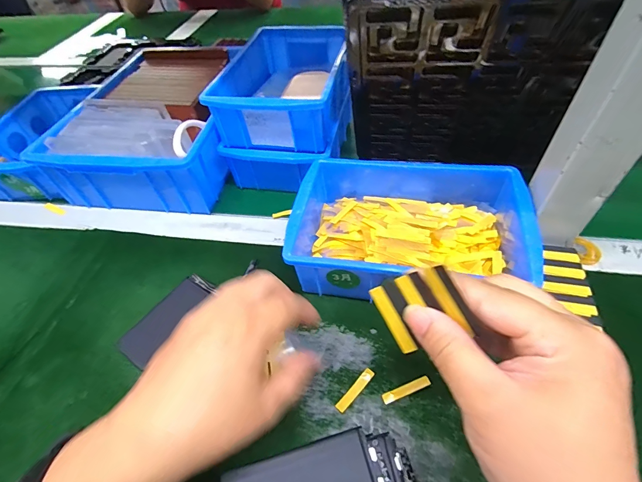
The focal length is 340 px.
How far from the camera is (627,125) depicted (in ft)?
0.700

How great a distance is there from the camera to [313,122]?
344 mm

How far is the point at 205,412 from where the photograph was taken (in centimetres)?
16.9

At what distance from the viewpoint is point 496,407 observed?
0.132 meters

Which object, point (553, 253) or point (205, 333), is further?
point (553, 253)

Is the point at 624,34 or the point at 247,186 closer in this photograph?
the point at 624,34

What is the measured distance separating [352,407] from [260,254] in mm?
179

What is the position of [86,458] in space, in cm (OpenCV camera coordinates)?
(-11.1, 10.3, 16.2)

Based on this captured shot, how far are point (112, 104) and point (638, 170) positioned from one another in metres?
1.654

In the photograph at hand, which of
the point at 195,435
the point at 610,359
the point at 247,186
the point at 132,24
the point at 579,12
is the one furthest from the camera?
the point at 132,24

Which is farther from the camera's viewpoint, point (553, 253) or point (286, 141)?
point (286, 141)

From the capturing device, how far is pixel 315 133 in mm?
353

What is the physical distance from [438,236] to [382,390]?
5.84 inches

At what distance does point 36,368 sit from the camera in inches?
11.91

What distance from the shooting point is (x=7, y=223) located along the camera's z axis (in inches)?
17.31

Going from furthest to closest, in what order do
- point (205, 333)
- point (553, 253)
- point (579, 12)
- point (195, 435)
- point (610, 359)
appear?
point (553, 253)
point (579, 12)
point (205, 333)
point (195, 435)
point (610, 359)

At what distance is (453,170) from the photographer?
1.086 ft

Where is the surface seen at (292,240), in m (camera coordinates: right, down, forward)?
(-0.025, -0.001, 0.293)

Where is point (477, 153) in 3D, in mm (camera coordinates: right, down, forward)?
(177, -99, 388)

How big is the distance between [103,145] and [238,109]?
0.175m

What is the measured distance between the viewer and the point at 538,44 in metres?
0.248

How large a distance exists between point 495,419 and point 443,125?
0.298 m

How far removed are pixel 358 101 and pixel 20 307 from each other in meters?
0.396
